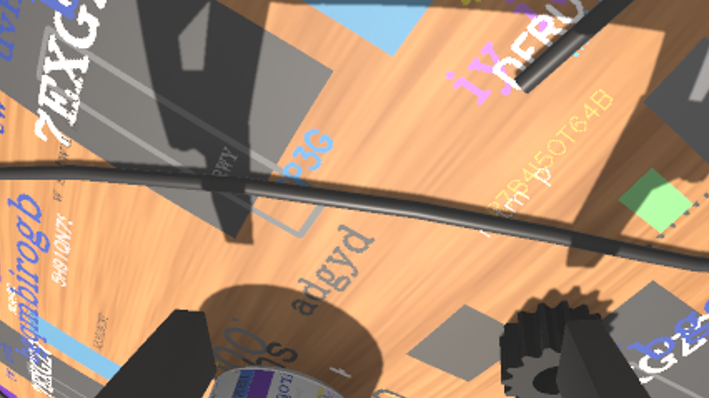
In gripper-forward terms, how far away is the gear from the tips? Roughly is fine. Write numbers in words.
Eighteen millimetres.
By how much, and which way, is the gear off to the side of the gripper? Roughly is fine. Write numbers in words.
Forty-four millimetres to the right.
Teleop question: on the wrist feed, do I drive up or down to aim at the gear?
Down.
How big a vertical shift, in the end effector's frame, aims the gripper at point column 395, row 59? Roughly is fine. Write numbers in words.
Seventy-one millimetres up.
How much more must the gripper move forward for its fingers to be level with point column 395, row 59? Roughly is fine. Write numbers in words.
Ten millimetres.
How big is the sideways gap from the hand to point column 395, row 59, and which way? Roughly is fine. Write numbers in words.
Four millimetres to the right.
